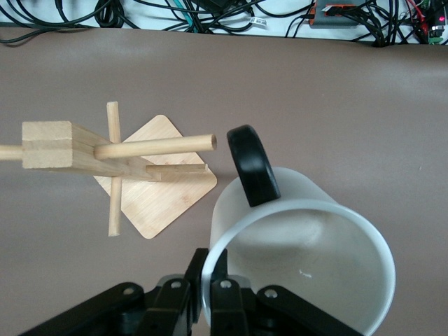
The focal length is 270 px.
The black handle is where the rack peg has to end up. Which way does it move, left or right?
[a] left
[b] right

[b]

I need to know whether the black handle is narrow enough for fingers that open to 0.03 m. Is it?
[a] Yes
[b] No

[a]

